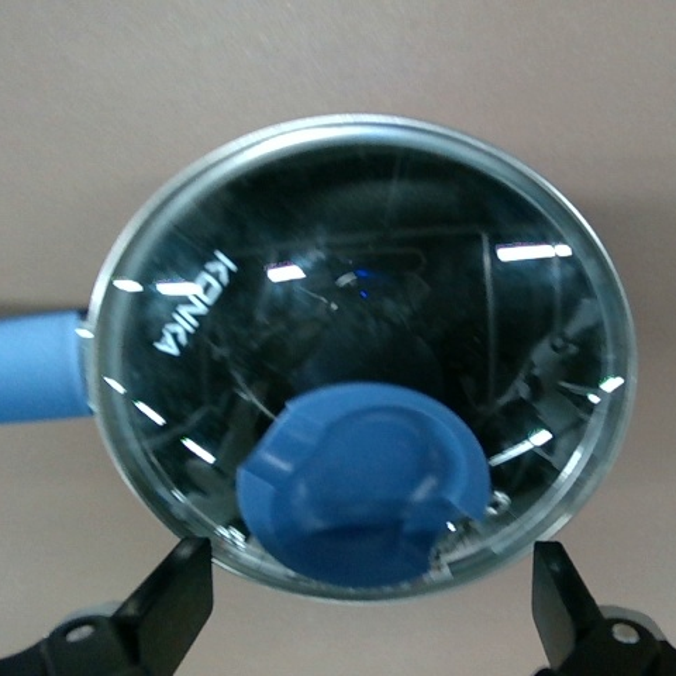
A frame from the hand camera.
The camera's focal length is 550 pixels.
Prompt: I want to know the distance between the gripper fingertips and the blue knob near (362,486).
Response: Roughly 0.053 metres.

